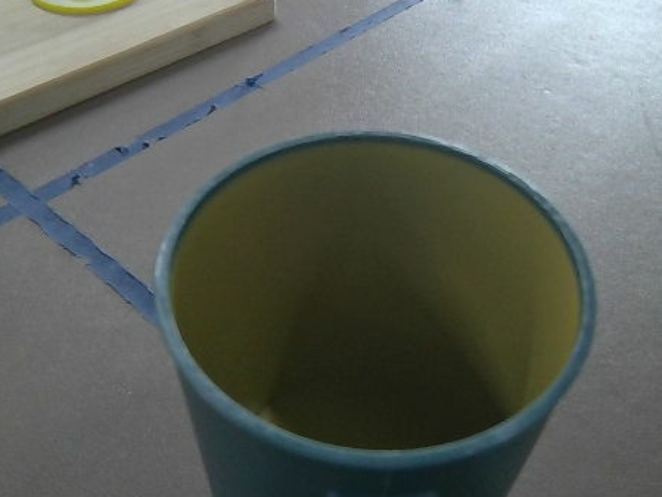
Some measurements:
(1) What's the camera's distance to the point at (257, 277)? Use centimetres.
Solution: Around 16.9 centimetres.
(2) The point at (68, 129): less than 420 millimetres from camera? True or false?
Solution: True.
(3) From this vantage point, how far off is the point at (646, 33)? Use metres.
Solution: Around 0.402 metres.
